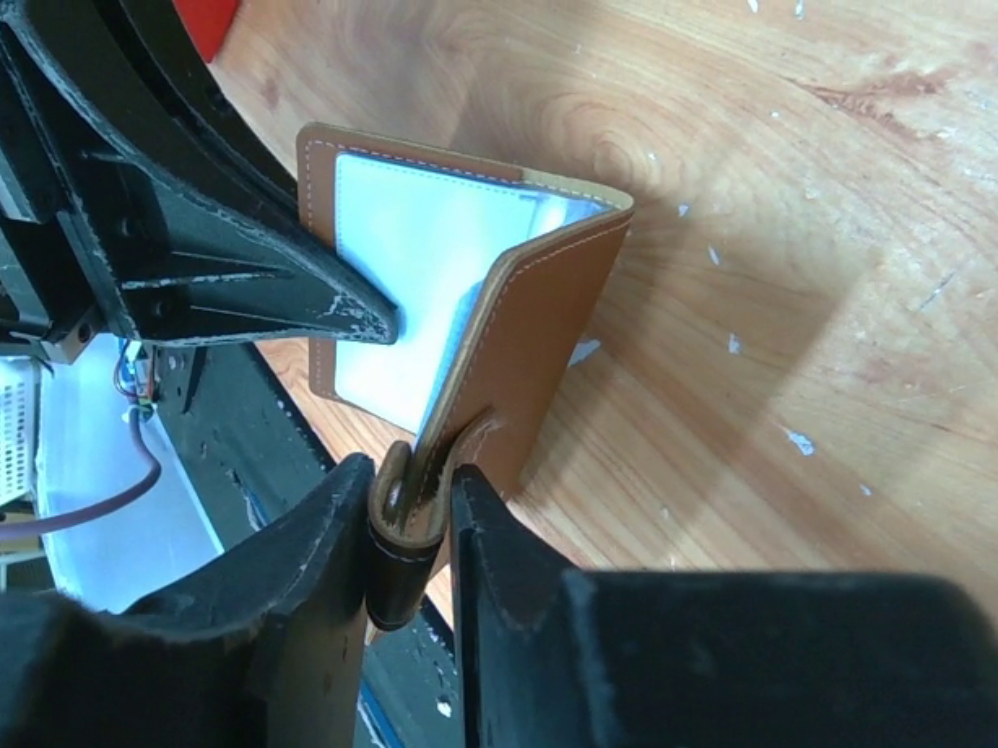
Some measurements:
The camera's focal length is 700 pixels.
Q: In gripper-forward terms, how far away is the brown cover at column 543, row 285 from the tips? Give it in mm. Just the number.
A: 25
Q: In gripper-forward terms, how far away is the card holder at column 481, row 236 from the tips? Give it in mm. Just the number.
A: 63
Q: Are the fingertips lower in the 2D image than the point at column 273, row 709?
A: no
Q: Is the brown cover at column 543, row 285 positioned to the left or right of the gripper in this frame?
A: right
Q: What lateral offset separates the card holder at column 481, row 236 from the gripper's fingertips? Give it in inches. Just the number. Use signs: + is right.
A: 0.7
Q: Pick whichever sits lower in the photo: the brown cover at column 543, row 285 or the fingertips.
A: the fingertips
